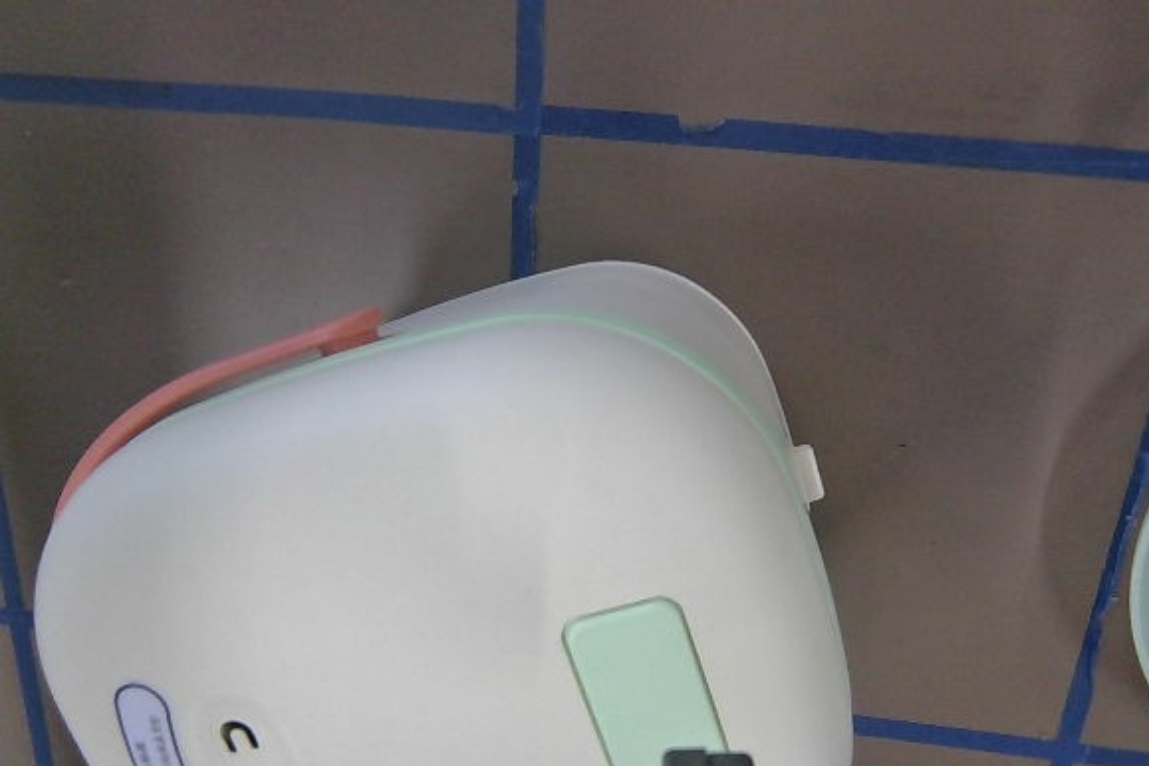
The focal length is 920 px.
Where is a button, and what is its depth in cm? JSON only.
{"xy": [643, 697], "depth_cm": 19.1}
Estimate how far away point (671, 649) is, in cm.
18.6
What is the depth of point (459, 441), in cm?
18.1
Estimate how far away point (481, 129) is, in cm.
33.4
